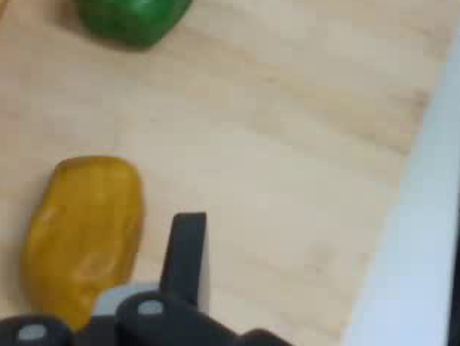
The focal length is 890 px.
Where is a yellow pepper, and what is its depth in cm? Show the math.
Position in the image: (83, 238)
Endpoints: (31, 226), (136, 255)
Span in pixels = √((136 − 31)² + (255 − 226)²) = 109 px
Physical span ≈ 5.4 cm
Depth = focal length × physical span / span in pixels = 890 × 5.4 / 109 = 44.1 cm
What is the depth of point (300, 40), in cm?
56.1
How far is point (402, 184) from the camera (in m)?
0.532
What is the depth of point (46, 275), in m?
0.435
